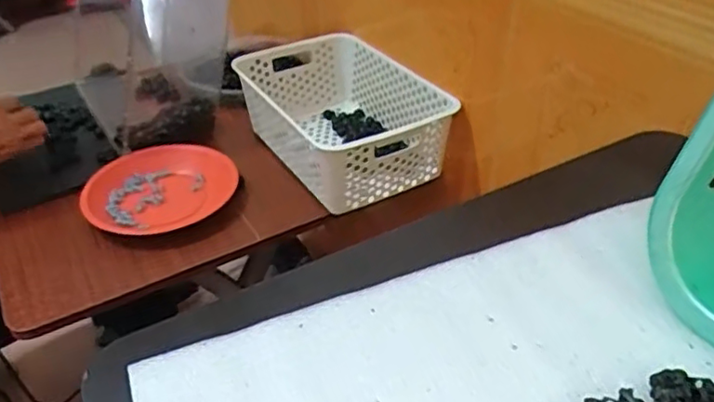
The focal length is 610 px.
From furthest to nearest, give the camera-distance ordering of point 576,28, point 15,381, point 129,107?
point 129,107
point 15,381
point 576,28

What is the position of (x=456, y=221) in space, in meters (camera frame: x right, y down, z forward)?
(0.081, 0.017, 0.494)

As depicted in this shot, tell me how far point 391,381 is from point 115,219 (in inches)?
22.83

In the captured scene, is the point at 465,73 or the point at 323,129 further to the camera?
the point at 323,129

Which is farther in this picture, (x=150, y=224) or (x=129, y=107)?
(x=129, y=107)

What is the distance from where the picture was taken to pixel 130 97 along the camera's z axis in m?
1.112

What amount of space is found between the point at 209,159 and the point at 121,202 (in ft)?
0.434

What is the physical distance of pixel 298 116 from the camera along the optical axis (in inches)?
41.35

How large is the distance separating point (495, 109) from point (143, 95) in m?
0.662

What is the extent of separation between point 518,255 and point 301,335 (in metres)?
0.152

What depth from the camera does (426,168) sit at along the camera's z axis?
0.837 metres

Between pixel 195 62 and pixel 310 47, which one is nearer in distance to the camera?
pixel 310 47

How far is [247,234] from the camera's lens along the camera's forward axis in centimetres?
77.8

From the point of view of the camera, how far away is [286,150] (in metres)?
0.873

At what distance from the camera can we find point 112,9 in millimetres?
2647

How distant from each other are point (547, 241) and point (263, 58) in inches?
27.03

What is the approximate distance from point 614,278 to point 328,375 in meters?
0.188

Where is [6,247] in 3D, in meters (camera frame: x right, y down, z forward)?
(-0.438, 0.058, 0.768)

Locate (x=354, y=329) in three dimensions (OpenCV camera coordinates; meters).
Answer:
(-0.001, 0.073, 0.348)

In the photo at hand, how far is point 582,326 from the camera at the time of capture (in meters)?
0.352

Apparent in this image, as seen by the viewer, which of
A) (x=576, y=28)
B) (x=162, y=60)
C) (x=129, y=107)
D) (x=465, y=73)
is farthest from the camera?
(x=162, y=60)

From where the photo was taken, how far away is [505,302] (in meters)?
0.365

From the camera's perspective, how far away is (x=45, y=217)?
80.9 centimetres
